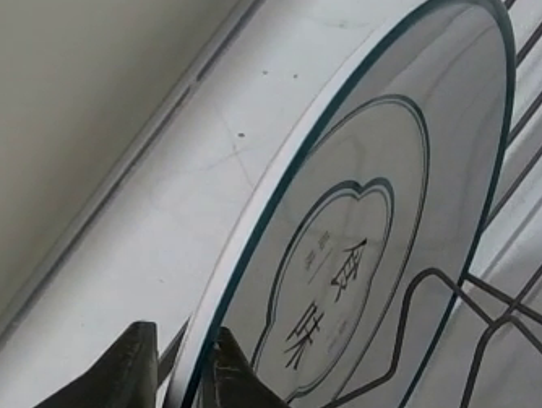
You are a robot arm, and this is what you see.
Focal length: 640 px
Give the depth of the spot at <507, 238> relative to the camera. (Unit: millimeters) The spot at <507, 238> has a depth from the camera of 313 millimeters.
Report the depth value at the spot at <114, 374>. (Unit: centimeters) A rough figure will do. In camera coordinates, the spot at <114, 374> has a depth of 10 centimeters.
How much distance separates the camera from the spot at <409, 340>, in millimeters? Along the camera's viewing axis, the spot at <409, 340> is 255 millimeters out.
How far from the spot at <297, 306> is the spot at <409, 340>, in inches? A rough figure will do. The estimated distance from the spot at <297, 306> to the spot at <409, 340> is 3 inches.
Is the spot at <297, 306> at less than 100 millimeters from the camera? No
